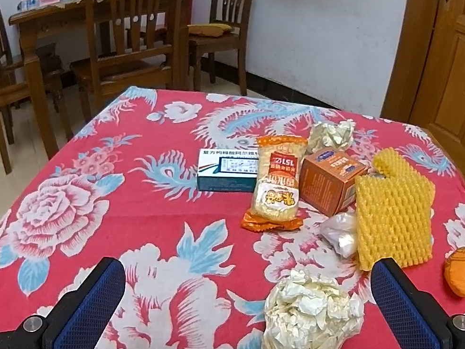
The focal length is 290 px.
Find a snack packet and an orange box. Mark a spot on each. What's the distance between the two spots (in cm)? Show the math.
Snack packet: pixel (276, 192), depth ~ 25.2 cm
Orange box: pixel (327, 179), depth ~ 25.7 cm
Gap across the image ~ 4.7 cm
Depth gap = 25.7 - 25.2 = 0.5 cm
Straight-line distance = sqrt(gap across the image**2 + depth gap**2) = sqrt(4.7**2 + 0.5**2) = 4.7 cm
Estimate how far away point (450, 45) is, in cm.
117.2
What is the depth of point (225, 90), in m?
1.97
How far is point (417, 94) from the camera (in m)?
1.43
